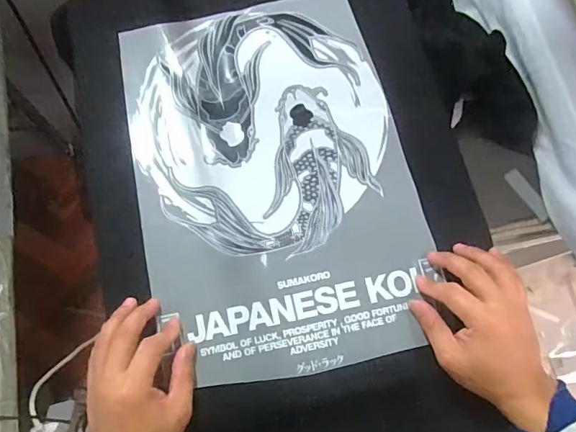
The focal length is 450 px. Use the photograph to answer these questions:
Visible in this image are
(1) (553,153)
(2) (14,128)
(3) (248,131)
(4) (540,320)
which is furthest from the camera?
(4) (540,320)

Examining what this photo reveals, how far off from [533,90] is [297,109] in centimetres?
32.4

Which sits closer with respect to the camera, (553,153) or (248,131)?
(248,131)

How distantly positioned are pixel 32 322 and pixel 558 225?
1284 mm

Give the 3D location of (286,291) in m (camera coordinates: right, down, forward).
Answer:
(-0.001, 0.077, 0.457)

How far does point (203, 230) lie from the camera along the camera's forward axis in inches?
18.66

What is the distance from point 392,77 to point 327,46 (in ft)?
0.280

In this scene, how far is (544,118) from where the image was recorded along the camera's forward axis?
0.591m

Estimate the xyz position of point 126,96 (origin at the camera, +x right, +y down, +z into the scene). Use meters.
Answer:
(-0.181, -0.134, 0.510)

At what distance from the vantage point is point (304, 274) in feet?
1.517

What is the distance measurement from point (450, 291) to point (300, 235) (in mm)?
156

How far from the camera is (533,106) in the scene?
598 mm

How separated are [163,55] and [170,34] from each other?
0.031m

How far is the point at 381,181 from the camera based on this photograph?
49.6cm

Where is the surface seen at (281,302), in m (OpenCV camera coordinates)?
(-0.006, 0.087, 0.454)

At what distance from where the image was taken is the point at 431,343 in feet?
1.423

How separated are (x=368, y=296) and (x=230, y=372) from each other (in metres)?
0.156

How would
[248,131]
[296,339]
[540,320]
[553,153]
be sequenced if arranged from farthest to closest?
[540,320]
[553,153]
[248,131]
[296,339]

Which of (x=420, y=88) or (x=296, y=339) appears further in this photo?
(x=420, y=88)

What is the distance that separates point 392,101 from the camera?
1.736ft

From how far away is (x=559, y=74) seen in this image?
1.821 ft

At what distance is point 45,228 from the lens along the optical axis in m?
1.329

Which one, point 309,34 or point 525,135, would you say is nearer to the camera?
point 309,34
